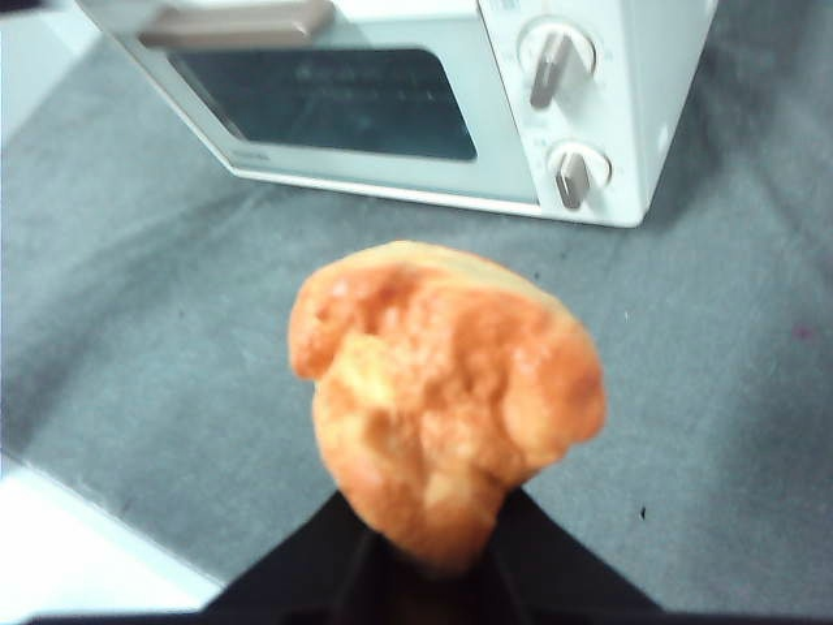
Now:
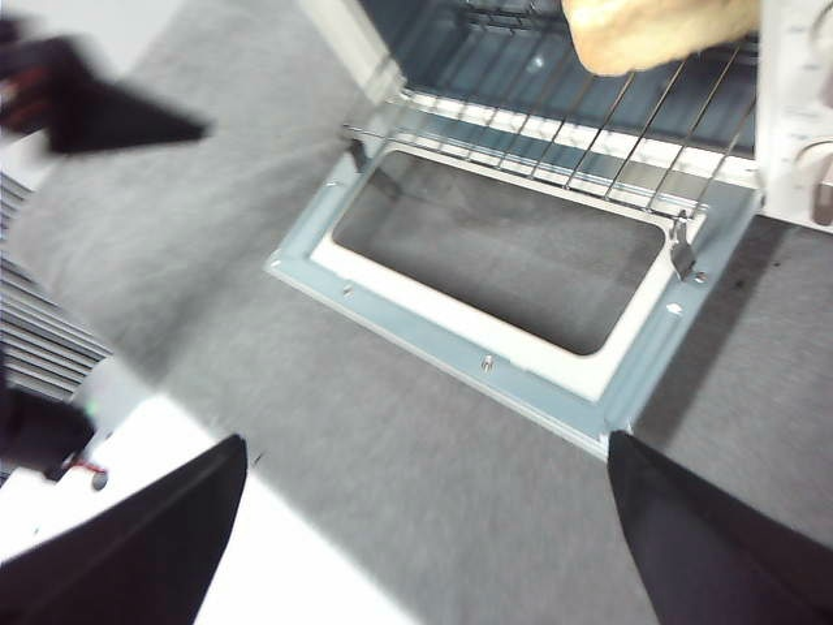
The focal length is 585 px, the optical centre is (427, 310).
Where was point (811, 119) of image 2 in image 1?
[542, 127]
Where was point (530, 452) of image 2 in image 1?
hidden
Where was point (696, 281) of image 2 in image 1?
hidden
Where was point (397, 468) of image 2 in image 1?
[263, 485]
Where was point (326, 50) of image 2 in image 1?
[182, 127]
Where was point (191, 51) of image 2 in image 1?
[52, 140]
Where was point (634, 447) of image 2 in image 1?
on the gripper
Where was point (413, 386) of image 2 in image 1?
[275, 408]
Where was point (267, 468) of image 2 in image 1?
[135, 512]
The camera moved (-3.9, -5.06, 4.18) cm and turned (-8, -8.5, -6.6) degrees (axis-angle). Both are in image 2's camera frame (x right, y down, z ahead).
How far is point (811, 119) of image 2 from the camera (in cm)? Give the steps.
In image 1: (542, 127)
Lens distortion: small
With the camera's turn undone = (542, 127) rotated by (8, 8.5, 6.6) degrees = (673, 43)
Parallax in x = 673 - 811 = -138 px
Pixels from centre = 673 - 427 = 246 px
Depth = (focal length * move right - pixels from centre * move ahead) / parallax = (585 * (-3.9) - 246 * 4.18) / (-138) = (-2281.5 - 1028.28) / (-138) = -3309.78 / (-138) = 24.0 cm
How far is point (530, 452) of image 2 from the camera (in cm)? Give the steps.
In image 1: hidden, so can't triangulate
Estimated depth ≈ 34.5 cm
